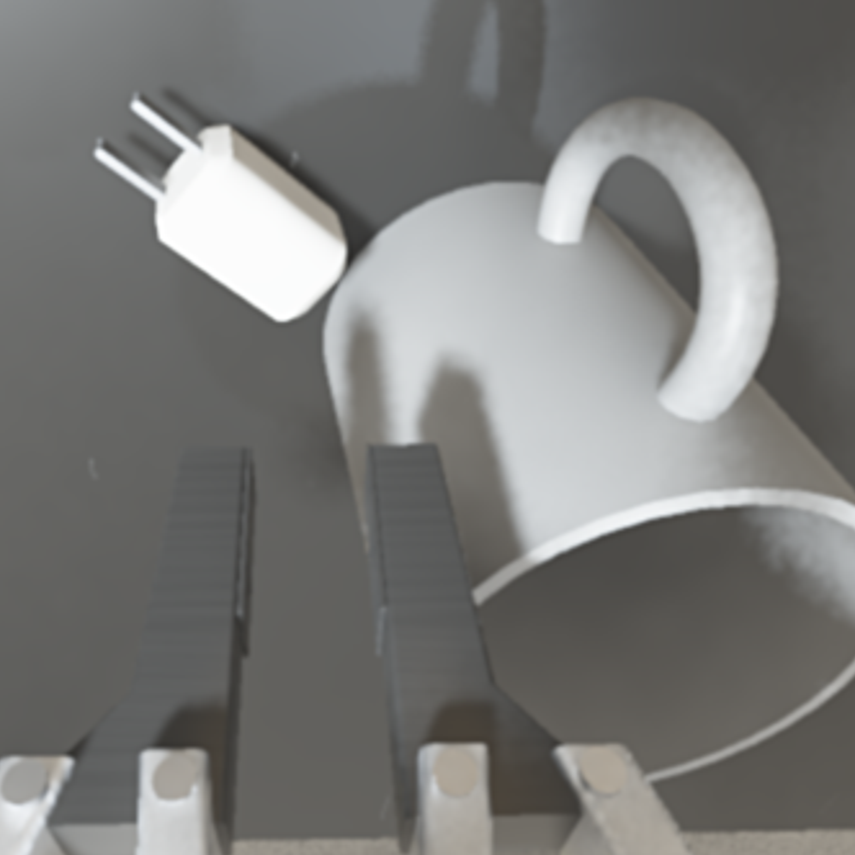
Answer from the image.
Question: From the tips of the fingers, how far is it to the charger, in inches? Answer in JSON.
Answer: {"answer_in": 2.6}

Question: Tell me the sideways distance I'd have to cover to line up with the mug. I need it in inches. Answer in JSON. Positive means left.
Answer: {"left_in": -1.8}

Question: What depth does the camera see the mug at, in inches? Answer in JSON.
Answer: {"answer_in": 4.9}

